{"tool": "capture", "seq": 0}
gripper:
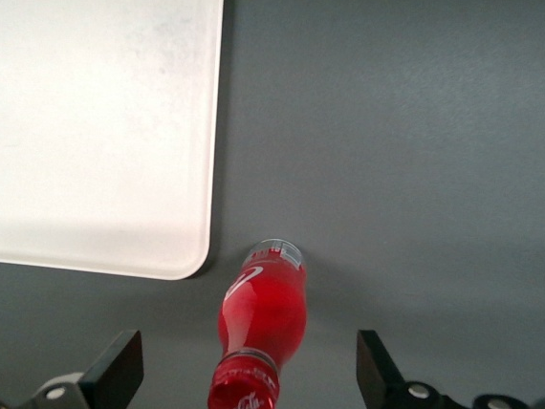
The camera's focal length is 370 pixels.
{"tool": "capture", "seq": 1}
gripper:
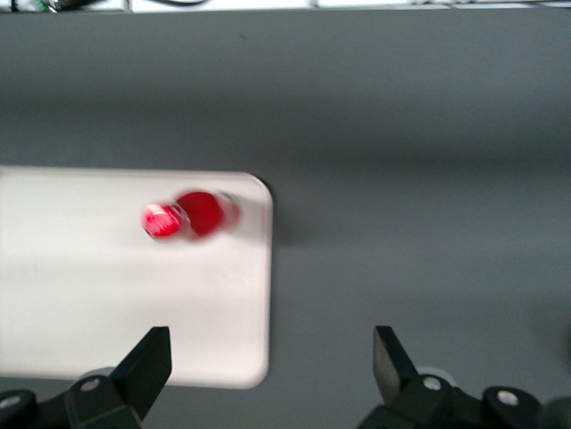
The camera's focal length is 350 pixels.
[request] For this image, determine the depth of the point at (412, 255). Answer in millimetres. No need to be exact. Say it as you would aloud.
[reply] four hundred forty millimetres
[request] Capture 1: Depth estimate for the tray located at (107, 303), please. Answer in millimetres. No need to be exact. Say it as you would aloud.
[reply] four hundred forty-eight millimetres
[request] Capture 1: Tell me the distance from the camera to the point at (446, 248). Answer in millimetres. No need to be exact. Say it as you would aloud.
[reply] four hundred forty millimetres
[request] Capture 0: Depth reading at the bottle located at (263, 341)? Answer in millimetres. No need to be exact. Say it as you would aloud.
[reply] one hundred sixty-two millimetres
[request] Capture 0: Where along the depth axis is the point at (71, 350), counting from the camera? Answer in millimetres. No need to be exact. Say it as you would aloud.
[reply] three hundred thirty-one millimetres
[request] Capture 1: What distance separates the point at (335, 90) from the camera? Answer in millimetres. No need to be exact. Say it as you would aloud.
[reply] four hundred thirty-seven millimetres
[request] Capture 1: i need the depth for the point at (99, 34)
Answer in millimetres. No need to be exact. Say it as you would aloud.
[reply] four hundred thirty-nine millimetres
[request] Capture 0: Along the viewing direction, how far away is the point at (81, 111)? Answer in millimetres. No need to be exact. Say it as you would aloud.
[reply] three hundred eight millimetres
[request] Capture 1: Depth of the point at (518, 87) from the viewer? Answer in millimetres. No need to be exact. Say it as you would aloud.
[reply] four hundred thirty-three millimetres
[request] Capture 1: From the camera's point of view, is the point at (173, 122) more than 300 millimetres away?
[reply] yes
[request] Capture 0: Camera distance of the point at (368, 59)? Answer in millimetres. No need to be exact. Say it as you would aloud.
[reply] two hundred ninety-six millimetres
